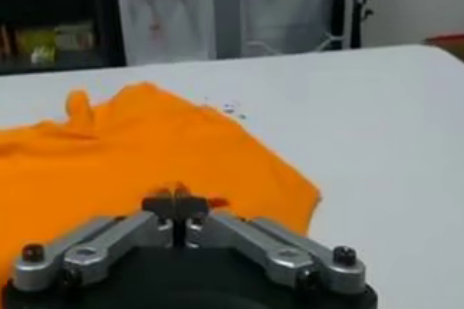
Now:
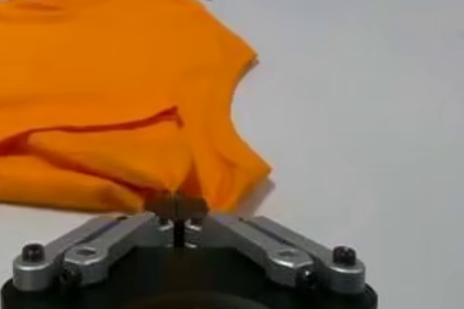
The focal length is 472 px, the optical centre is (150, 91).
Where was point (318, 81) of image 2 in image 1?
[395, 223]
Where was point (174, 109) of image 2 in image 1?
hidden
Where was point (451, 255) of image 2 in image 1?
out of view
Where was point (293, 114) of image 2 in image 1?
[383, 273]
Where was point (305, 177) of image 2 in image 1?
out of view
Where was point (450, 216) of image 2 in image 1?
out of view
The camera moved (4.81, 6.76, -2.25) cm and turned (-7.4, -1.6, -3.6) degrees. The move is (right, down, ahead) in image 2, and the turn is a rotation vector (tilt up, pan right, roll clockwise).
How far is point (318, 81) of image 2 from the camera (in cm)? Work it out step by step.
Same point in image 1: (395, 223)
Lens distortion: small
With the camera's turn undone = (395, 223) rotated by (7.4, 1.6, 3.6) degrees = (398, 176)
Shift in y = 176 − 81 = 95 px
Pixels from centre = 176 − 91 = 85 px
Depth = (focal length × move down − pixels from centre × move ahead) ÷ shift = (472 × 6.76 − 85 × (-2.25)) ÷ 95 = (3190.72 − (-191.25)) ÷ 95 = 3381.97 ÷ 95 = 35.6 cm
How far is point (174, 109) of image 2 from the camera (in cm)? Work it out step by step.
Same point in image 1: hidden, so can't triangulate
Depth ≈ 32.0 cm
